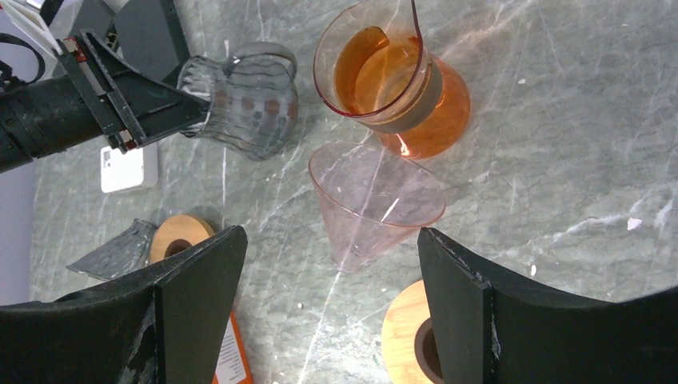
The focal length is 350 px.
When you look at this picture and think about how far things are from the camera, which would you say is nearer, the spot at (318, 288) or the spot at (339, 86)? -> the spot at (339, 86)
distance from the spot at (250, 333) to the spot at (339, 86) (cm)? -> 30.4 centimetres
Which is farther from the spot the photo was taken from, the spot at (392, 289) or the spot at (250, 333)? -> the spot at (250, 333)
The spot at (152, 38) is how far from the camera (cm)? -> 47.4 centimetres
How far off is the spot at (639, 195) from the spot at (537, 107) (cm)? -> 9.5 centimetres
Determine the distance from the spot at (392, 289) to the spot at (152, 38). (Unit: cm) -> 45.8 centimetres
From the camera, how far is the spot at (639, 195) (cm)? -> 24.6 centimetres
